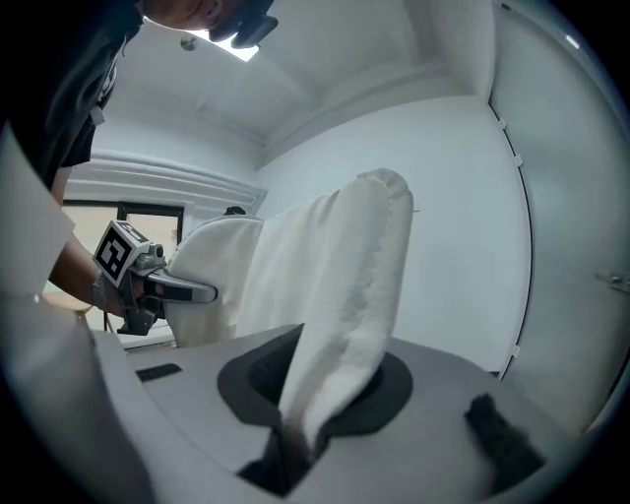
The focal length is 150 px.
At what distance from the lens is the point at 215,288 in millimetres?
173

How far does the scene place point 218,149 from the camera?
177.7 cm

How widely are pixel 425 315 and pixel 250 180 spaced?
296.2cm

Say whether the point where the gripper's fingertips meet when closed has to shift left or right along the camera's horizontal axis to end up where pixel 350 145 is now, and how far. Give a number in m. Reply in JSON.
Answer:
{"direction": "right", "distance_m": 0.350}

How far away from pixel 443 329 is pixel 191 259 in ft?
4.91

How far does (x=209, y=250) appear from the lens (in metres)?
0.18

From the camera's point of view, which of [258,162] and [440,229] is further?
[258,162]

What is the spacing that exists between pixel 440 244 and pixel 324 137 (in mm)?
1657

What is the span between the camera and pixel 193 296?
15.2 cm

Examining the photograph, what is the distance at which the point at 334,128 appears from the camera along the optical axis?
1.42 m

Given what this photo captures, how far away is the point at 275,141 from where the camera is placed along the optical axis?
7.234 ft

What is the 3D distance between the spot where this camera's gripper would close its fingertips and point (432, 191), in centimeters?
132.7

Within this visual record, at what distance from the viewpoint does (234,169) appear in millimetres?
2045

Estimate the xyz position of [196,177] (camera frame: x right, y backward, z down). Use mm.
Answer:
(-1520, -1441, -925)

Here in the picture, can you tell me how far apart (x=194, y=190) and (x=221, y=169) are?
1.727 feet

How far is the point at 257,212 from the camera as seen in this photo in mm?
2364

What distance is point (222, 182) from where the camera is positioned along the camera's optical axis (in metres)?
1.70

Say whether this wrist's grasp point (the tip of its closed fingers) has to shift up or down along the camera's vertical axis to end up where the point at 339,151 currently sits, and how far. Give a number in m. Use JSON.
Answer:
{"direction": "up", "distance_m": 1.129}

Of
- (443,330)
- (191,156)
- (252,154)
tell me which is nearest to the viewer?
(443,330)

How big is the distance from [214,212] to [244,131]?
5.071 feet

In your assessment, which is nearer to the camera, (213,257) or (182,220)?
(213,257)

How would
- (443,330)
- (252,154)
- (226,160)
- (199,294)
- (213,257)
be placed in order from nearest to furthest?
(199,294) → (213,257) → (443,330) → (226,160) → (252,154)

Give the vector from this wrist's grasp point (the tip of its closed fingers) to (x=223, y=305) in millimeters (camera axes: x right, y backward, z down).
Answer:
(-121, -71, 22)

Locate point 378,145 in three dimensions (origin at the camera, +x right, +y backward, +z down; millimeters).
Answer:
(569, -1157, -994)

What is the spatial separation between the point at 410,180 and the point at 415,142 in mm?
372

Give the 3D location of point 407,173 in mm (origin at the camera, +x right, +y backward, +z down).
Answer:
(744, -1043, -646)

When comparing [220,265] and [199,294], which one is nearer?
[199,294]
